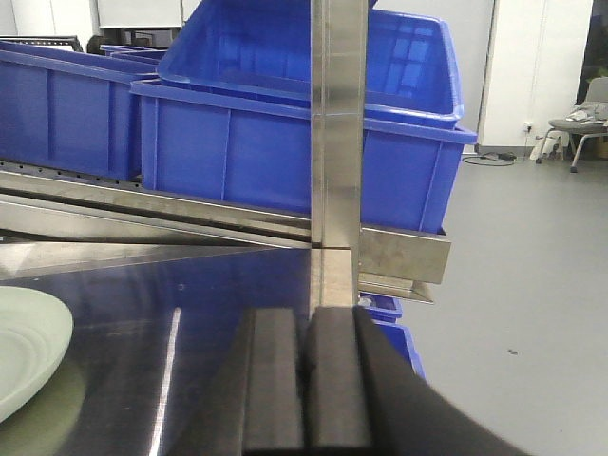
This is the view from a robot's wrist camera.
Prompt: For this image, determine the depth of the spot at pixel (314,338). In inches, please. Round it. Format: JSON
Response: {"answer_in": 4}

Prompt: From the spot at pixel (252,324), how far is the spot at pixel (258,419)? In inches, please. Round it. Format: JSON
Response: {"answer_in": 1}

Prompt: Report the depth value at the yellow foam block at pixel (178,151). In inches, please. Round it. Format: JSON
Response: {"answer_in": null}

